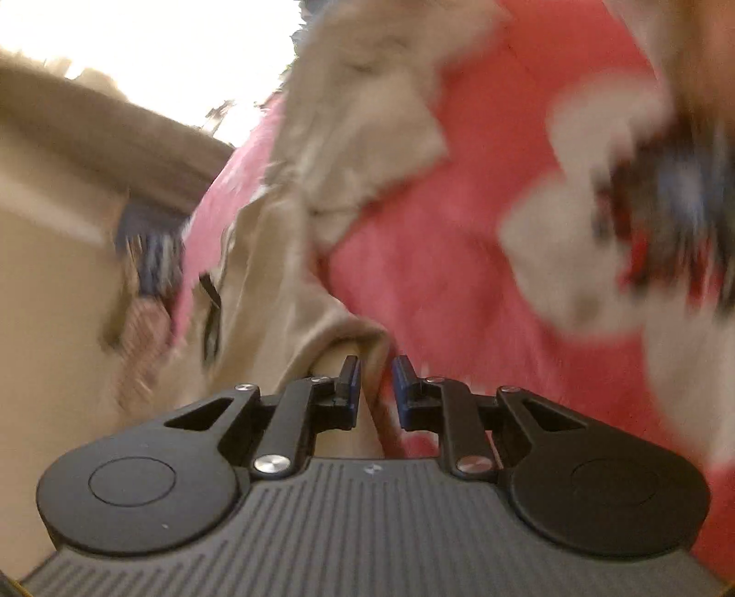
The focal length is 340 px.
What's the z-distance of the surface at <416, 171> from the camera? Roughly is fine.
Depth: 24 cm.
Give the depth of the surface at <400, 438> relative to the camera. Roughly is fine.
18 cm or so.
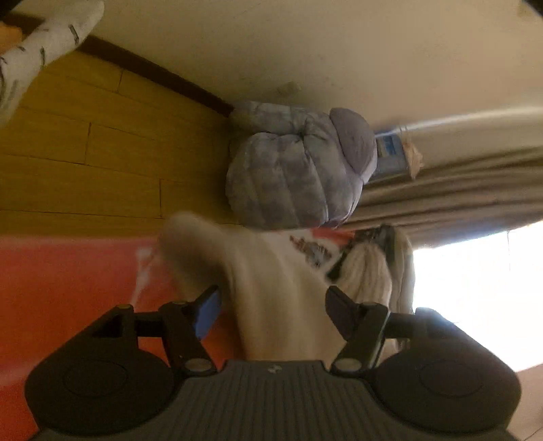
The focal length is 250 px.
What's the z-distance of the surface at <278, 190> from the camera? Roughly is fine.
Depth: 73 cm.
Give the depth of the surface at <162, 30> relative to the camera. Roughly is fine.
60 cm or so.
